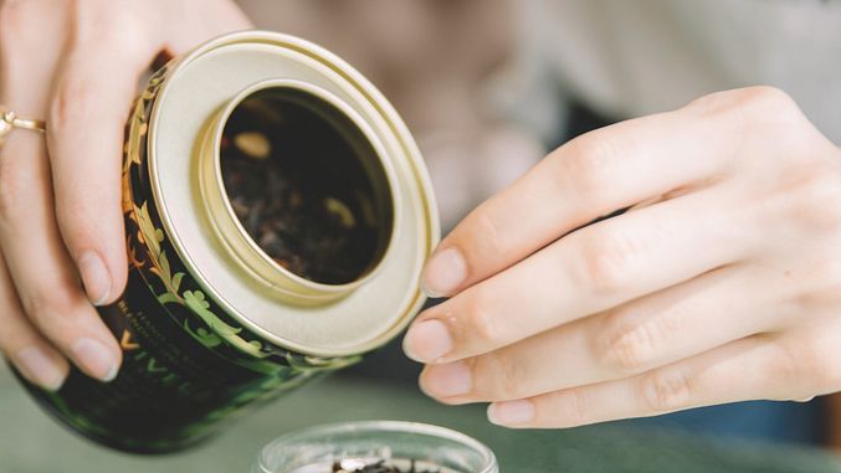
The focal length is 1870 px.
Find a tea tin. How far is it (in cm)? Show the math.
Position in the image: (213, 262)
Edges: (138, 452), (339, 61)
Size in the image = sqrt((339 - 138)**2 + (452 - 61)**2) = 440 px
Physical size ~ 12.5 cm
Distance = focal length * physical size / size in the image = 1870 * 12.5 / 440 = 53.1 cm
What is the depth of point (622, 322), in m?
0.494
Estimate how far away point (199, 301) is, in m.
0.508
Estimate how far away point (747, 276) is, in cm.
49.6
